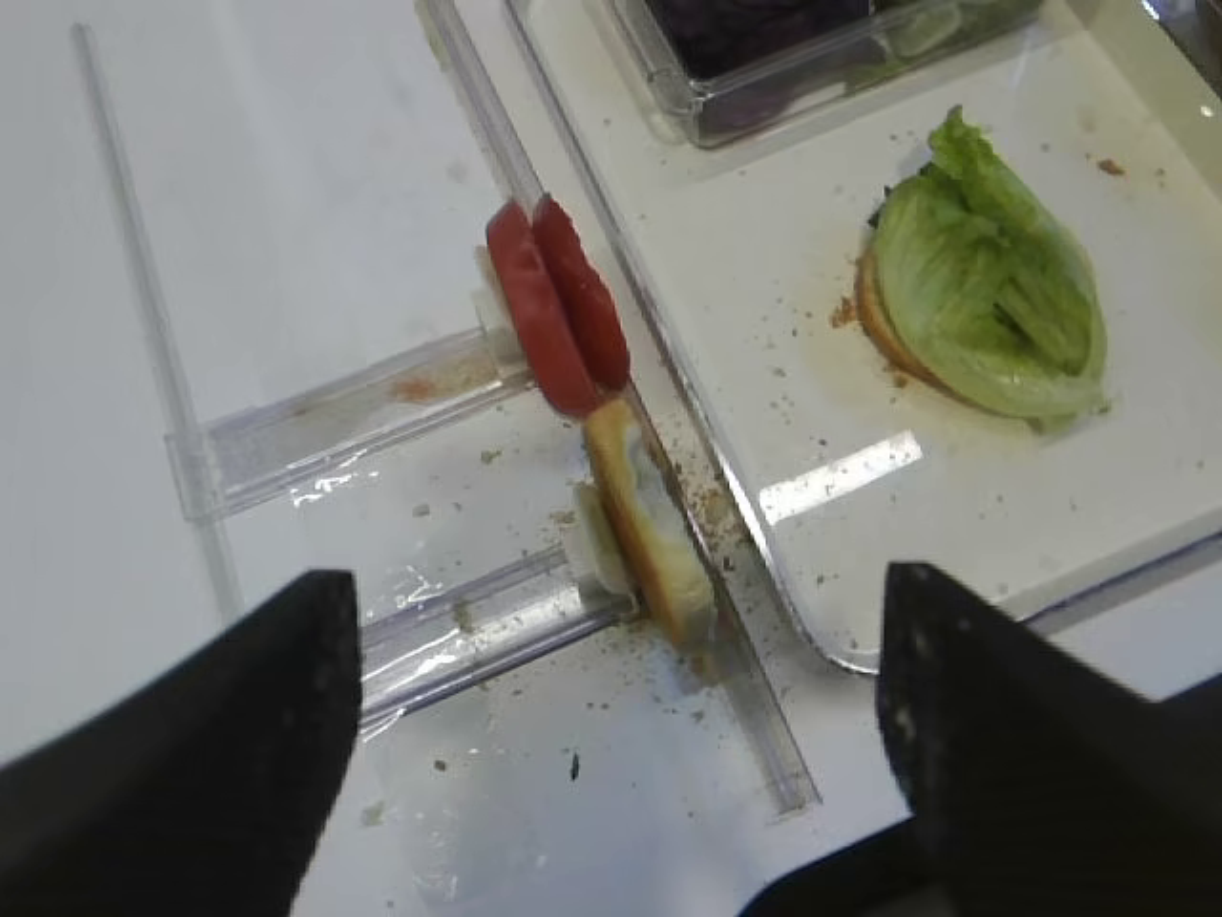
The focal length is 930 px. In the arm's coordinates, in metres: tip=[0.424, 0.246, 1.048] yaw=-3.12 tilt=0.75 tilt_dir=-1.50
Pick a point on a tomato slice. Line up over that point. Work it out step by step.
Tomato slice: pixel (587, 300)
Going straight down, the gripper lands at: (643, 725)
Error right in the image ≈ -0.016 m
Error up in the image ≈ 0.139 m
Image right, in the arm's axes = (cos(yaw), sin(yaw)) = (cos(-3.12), sin(-3.12)) = (-1.000, -0.022)
Image up, in the arm's axes = (-sin(yaw), cos(yaw)) = (0.022, -1.000)
Move = error right × image right + error up × image up = -0.016 × (-1.000, -0.022) + 0.139 × (0.022, -1.000) = (0.019, -0.139) m
Target = tip + move = (0.424, 0.246) + (0.019, -0.139) = (0.443, 0.107) m
Distance to move = √(0.019² + (-0.139)²) = 0.140 m
Lined up already (within 0.02 m)? 0.140 ≥ 0.02, so no
